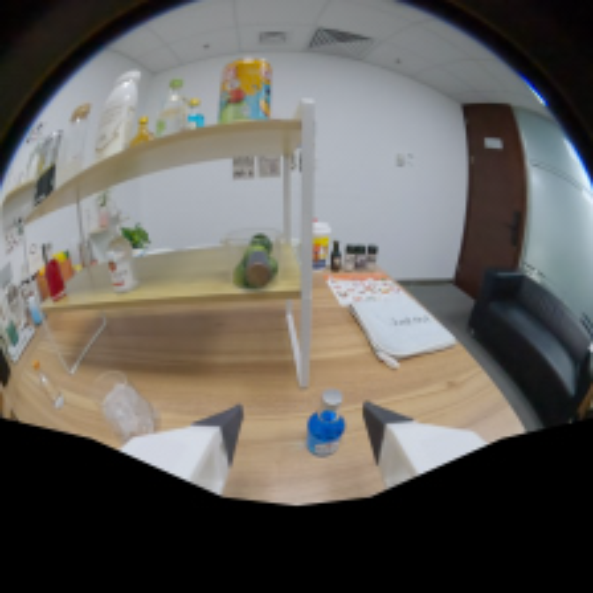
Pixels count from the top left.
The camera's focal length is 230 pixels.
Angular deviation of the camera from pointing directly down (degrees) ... 62
